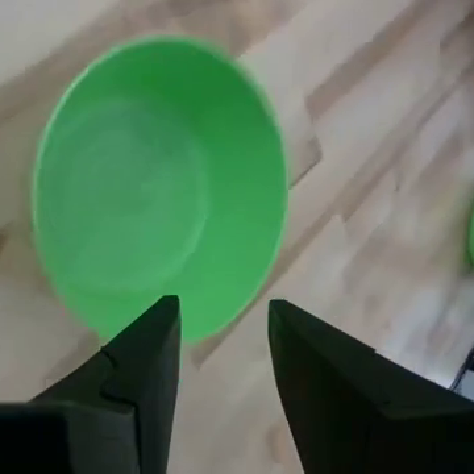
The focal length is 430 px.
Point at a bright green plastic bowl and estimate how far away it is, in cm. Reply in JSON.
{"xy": [161, 186], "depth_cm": 22.0}
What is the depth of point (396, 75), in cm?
35.2
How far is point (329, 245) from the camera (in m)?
0.321
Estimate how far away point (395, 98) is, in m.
0.355
